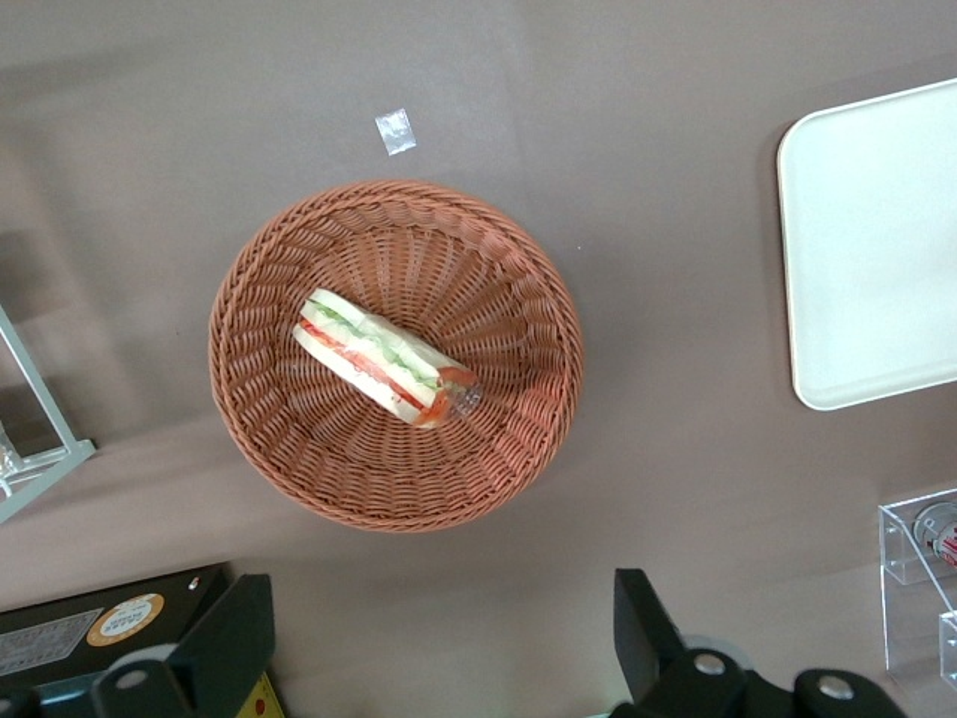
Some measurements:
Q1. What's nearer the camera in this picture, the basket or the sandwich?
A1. The sandwich.

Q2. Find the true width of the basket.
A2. 293 mm.

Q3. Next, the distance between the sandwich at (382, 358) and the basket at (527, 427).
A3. 158 mm.

